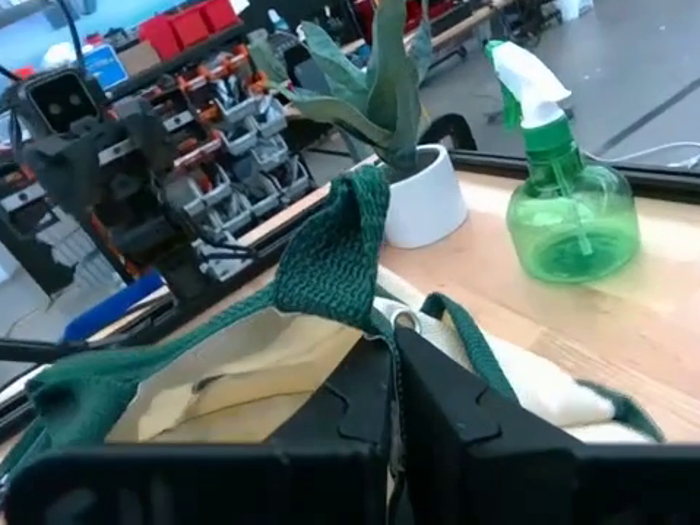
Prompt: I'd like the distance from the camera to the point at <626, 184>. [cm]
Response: 33.2 centimeters

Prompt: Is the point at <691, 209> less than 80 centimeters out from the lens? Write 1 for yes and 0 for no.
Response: 1

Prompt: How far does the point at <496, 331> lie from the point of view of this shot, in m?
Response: 0.344 meters

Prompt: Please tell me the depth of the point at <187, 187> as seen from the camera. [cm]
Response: 213.2 centimeters

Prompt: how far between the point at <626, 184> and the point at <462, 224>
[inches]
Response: 7.2 inches

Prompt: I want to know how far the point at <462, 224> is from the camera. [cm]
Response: 49.7 centimeters

